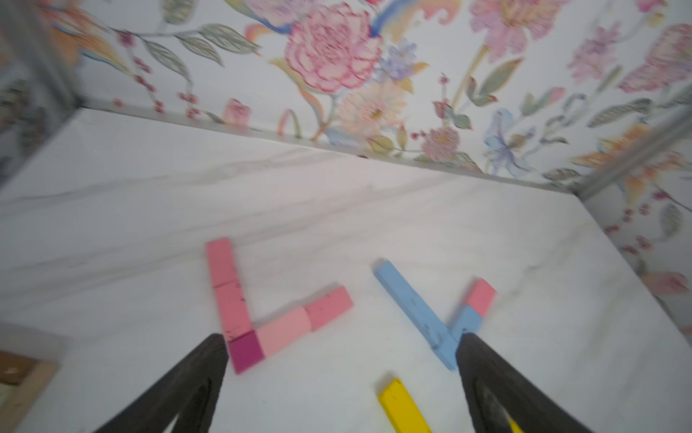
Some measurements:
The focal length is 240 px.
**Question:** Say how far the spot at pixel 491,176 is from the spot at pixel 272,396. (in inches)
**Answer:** Somewhere around 25.6 inches.

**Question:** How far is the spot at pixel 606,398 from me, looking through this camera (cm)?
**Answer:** About 34.6 centimeters from the camera.

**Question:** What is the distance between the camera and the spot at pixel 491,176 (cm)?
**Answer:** Looks like 63.0 centimeters.

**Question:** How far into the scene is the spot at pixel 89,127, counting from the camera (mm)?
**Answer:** Maybe 388 millimeters.

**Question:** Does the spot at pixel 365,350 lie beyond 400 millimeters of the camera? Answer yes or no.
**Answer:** No.

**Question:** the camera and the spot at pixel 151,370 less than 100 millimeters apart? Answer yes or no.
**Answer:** No.

